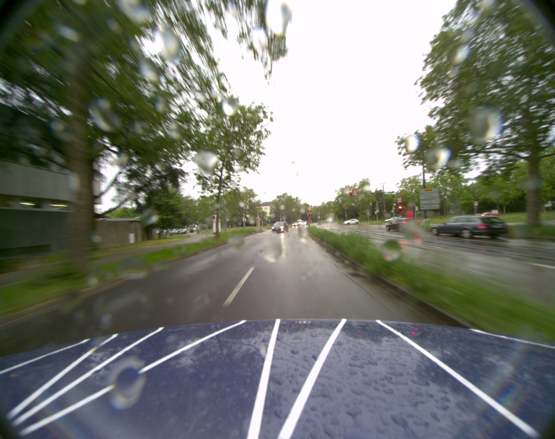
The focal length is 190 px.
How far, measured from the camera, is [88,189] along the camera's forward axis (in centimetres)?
1297

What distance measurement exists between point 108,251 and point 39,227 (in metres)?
4.33

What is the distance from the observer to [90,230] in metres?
13.0

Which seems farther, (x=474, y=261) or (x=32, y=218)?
(x=32, y=218)

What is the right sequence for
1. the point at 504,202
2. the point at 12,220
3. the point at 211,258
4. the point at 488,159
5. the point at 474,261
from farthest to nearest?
the point at 504,202
the point at 488,159
the point at 12,220
the point at 211,258
the point at 474,261

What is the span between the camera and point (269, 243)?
14901 mm

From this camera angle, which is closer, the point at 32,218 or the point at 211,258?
the point at 211,258

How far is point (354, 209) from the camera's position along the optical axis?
6957cm

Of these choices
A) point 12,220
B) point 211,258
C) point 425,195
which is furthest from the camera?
point 425,195

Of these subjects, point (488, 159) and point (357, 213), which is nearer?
point (488, 159)

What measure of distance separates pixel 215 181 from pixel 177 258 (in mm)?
9717

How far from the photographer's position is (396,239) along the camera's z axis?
1574 cm

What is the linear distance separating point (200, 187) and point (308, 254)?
30.4 ft

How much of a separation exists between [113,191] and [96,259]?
29.3 feet

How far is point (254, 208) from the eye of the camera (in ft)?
248

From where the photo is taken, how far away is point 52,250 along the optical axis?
13.2 metres

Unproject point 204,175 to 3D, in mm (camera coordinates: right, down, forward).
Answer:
(-5727, -3557, 15046)

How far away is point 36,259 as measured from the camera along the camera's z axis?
1190cm

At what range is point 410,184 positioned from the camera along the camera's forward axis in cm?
5692

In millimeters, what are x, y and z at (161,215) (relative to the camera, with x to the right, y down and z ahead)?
(-15238, -790, 25265)

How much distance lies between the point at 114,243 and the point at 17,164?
860cm

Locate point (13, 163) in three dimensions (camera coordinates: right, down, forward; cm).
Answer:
(-1525, -332, 1121)

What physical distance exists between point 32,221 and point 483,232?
91.5 ft
